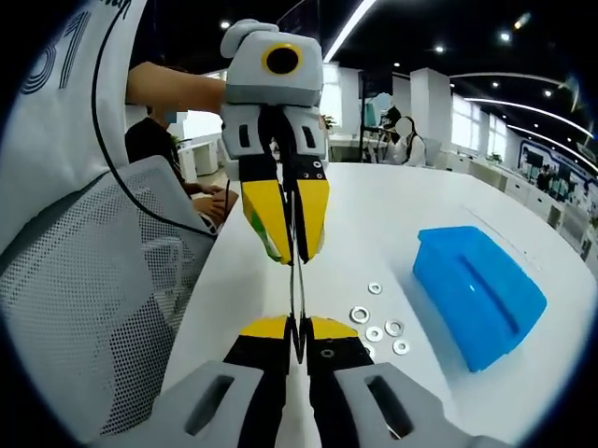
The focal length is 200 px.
depth of the surface at (435, 119): 2.95 m.
deeper object, the surface at (234, 325) vs the surface at (405, 112): The surface at (405, 112).
estimated 3D distance, the surface at (201, 165) to the surface at (435, 119): 5.04 m.
spatial distance the surface at (399, 166) to the surface at (234, 325): 0.86 m.
the surface at (159, 321) camera distance: 0.16 m.
camera proximity the surface at (399, 166) vs the surface at (449, 161): The surface at (399, 166).
